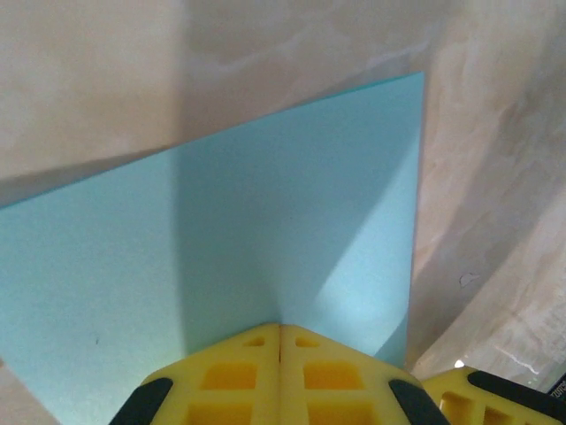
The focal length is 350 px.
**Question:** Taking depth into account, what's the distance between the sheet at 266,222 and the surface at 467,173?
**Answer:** 78mm

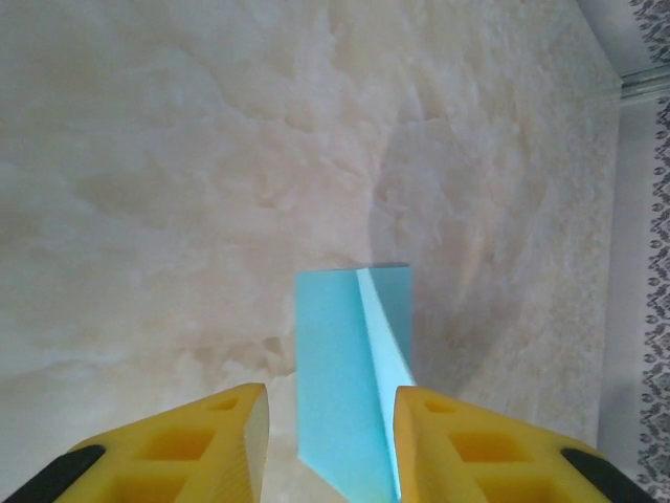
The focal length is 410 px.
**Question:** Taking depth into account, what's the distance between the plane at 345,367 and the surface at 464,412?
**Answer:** 169mm

